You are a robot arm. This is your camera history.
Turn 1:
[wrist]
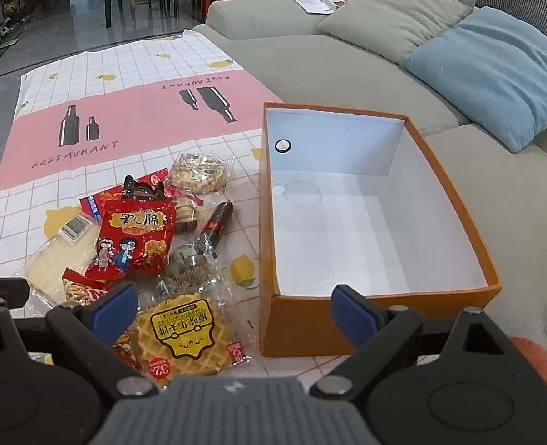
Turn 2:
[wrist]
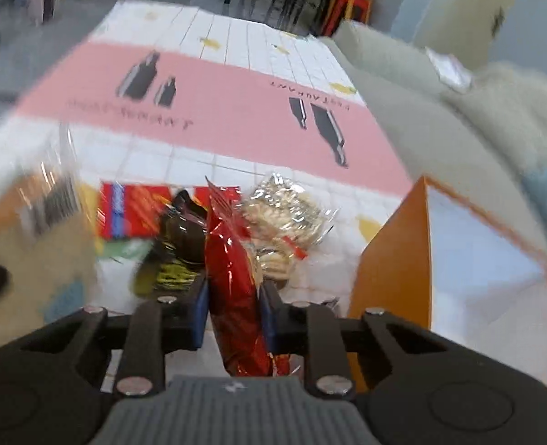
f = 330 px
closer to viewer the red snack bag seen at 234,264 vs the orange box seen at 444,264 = the red snack bag
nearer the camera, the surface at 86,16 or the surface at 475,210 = the surface at 475,210
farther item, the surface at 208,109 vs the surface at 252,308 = the surface at 208,109
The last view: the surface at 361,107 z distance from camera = 25 in
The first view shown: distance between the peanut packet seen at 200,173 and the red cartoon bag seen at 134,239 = 6 in
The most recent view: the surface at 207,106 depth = 17 in
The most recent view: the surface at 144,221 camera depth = 11 in
